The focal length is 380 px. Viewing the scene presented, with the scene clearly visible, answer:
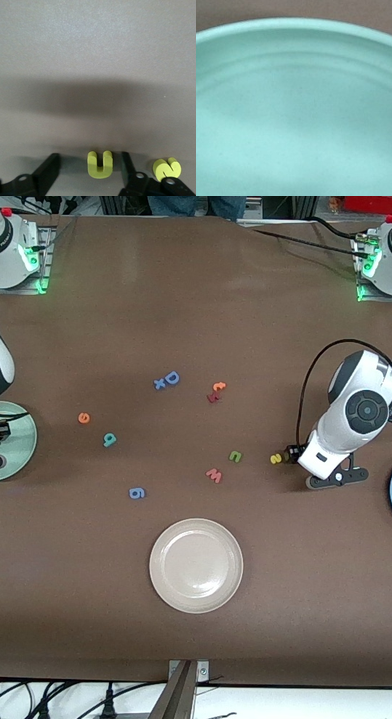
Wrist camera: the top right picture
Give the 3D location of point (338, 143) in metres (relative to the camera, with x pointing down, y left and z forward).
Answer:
(0.019, -0.019, 0.157)

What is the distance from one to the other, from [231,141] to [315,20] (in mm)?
67

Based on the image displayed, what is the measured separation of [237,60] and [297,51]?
0.90 inches

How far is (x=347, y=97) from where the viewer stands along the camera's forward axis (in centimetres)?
14.9

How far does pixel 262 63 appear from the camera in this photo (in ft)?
0.475

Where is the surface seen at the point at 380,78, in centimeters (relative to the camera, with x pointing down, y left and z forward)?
(-0.7, -3.3, 14.2)

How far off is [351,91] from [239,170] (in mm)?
60

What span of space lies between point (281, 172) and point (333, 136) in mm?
28

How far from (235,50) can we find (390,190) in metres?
0.090

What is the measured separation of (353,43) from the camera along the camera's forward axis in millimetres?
129

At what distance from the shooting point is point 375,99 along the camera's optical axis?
148mm

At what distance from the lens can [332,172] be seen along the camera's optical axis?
16.1cm

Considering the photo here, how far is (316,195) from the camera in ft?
0.542

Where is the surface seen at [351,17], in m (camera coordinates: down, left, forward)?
(-0.031, -0.023, 0.146)

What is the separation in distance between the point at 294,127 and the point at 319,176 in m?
0.025

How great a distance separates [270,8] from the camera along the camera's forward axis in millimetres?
148

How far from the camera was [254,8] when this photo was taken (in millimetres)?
148

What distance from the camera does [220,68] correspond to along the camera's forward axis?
0.477 ft
